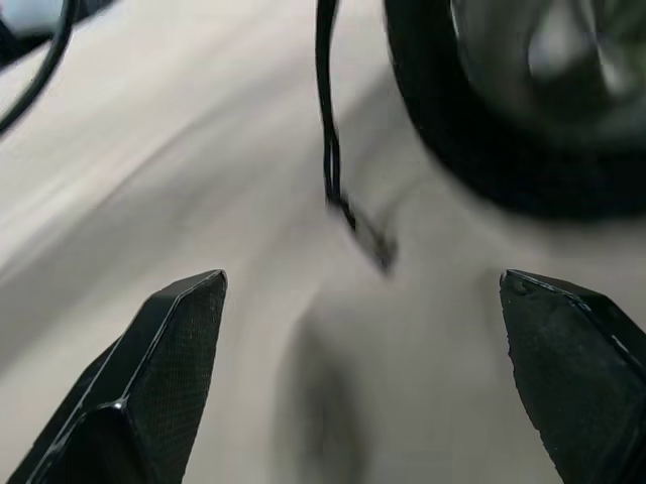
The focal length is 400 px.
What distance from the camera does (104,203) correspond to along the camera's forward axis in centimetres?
20.2

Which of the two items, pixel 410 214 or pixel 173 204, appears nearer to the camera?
pixel 410 214

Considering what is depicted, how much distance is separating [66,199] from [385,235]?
187 millimetres

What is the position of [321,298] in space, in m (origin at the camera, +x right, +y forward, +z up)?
(0.000, 0.121, -0.017)

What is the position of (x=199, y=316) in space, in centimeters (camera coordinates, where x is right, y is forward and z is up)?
(-2.5, 8.2, -1.5)

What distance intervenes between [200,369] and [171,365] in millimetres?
15

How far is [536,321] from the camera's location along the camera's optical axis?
8.0 centimetres

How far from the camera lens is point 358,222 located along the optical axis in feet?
0.439

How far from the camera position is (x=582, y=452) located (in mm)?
66

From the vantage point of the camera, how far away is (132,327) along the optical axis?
0.220 ft

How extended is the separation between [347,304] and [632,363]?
0.070 m

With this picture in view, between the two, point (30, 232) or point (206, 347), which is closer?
point (206, 347)

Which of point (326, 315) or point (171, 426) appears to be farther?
point (326, 315)

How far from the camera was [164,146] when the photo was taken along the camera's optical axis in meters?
0.219

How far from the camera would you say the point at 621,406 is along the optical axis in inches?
2.37

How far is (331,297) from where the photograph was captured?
0.121m

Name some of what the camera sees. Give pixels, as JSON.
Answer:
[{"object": "metal cup", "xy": [545, 59]}, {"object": "thin cord", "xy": [329, 121]}]

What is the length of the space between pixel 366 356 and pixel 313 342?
1.6 cm
